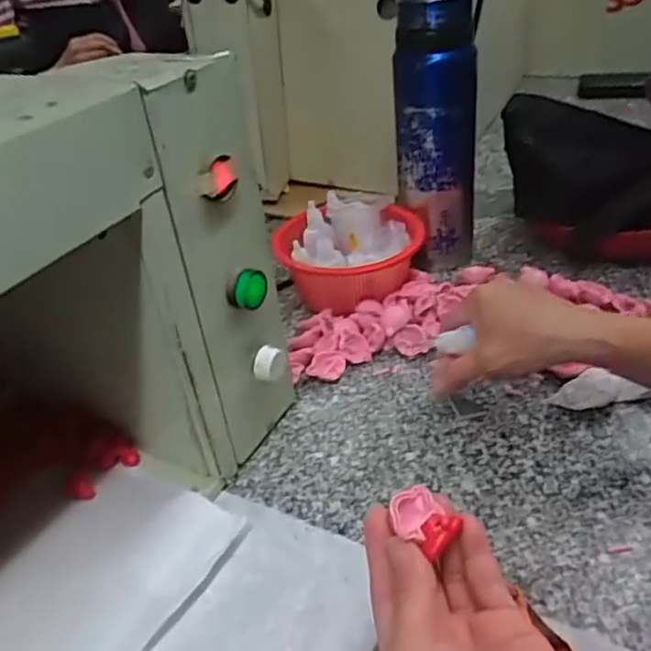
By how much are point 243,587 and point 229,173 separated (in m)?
0.262

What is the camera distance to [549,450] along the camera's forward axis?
19.10 inches

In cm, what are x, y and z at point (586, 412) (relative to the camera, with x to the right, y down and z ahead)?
(20.5, 6.8, 51.1)

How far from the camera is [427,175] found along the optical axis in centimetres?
65.5

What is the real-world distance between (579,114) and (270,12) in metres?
0.390

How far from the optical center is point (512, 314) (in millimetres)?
464

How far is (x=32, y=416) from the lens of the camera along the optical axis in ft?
1.790

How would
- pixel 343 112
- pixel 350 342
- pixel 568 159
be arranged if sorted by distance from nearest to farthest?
pixel 350 342 < pixel 568 159 < pixel 343 112

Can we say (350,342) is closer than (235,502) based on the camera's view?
No

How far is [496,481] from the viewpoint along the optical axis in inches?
18.40

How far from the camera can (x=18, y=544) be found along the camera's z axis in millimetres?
452

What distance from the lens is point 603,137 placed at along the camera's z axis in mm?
644

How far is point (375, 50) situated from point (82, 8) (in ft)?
2.891

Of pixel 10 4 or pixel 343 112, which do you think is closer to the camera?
pixel 343 112

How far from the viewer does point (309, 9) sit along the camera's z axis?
2.428 ft

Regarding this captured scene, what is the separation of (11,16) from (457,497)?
4.509ft

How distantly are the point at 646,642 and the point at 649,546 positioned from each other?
0.218 ft

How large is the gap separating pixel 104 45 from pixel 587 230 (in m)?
1.020

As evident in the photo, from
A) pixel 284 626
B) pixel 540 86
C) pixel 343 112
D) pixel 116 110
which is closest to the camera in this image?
pixel 116 110

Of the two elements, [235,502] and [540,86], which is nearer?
[235,502]

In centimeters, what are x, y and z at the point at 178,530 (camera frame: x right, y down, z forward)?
(-9.9, 13.8, 43.8)

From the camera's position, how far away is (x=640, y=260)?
2.219 feet

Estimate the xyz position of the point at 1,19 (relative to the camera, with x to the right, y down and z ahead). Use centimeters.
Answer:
(-64.8, -61.2, 129.9)
